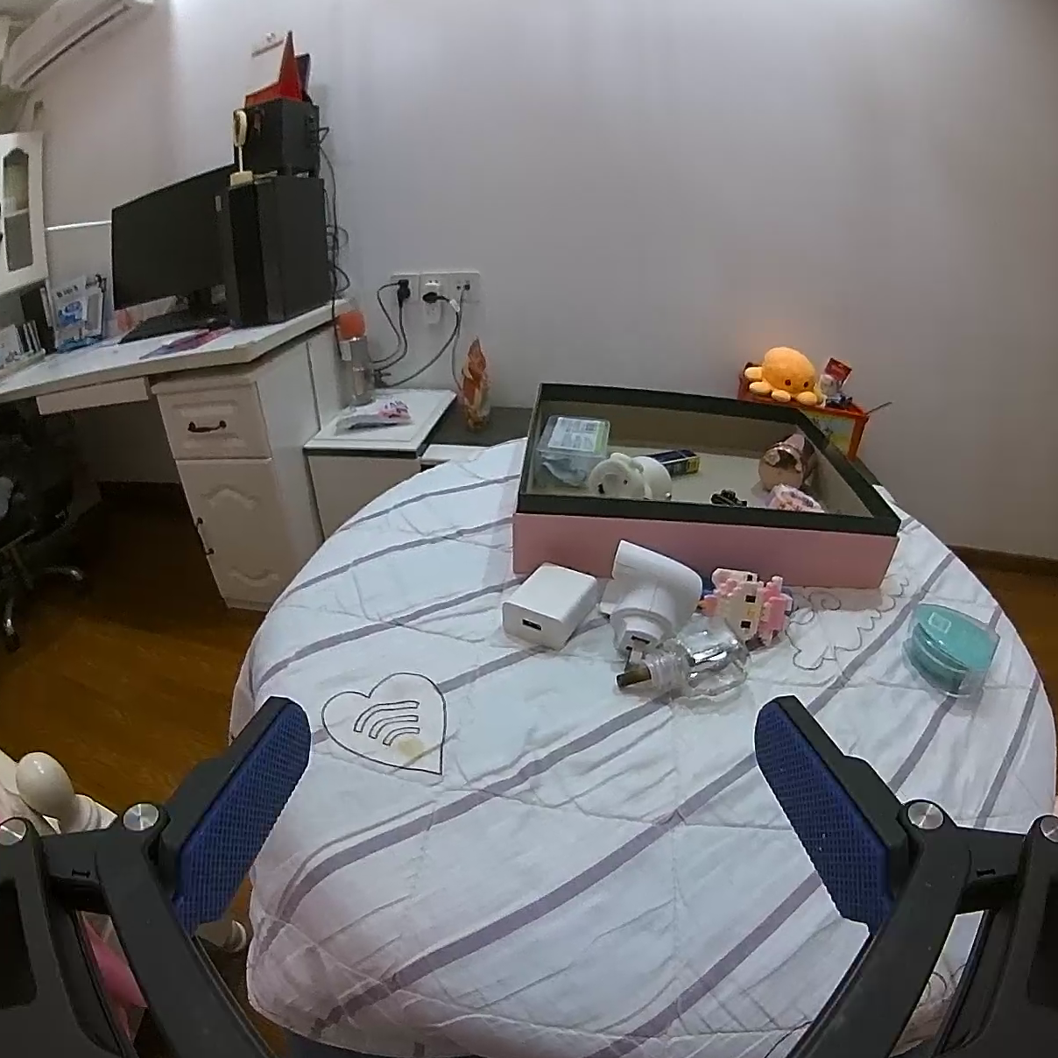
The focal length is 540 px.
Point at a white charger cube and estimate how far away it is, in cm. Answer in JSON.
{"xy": [547, 606], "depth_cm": 30.9}
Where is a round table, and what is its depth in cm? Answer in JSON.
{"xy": [541, 810], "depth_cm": 22.1}
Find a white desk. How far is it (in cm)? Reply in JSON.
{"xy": [191, 381], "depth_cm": 98.3}
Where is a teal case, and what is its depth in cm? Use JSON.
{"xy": [950, 648], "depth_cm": 26.0}
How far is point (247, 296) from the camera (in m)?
1.07
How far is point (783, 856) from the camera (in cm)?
19.3
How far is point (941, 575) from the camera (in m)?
0.36
